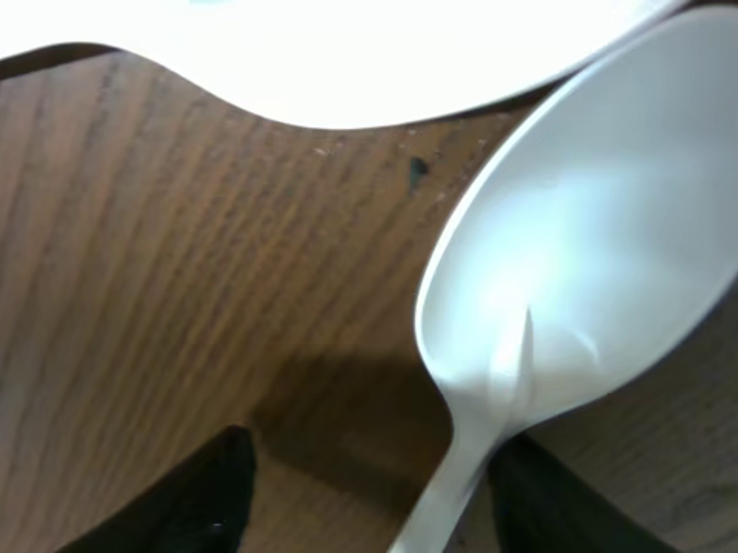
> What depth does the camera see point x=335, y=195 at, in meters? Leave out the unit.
0.072
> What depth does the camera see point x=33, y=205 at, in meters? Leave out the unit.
0.075
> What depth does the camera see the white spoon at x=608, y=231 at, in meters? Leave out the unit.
0.072
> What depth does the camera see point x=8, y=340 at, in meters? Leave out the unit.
0.091
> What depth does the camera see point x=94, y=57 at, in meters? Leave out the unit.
0.063
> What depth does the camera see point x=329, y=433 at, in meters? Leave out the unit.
0.099
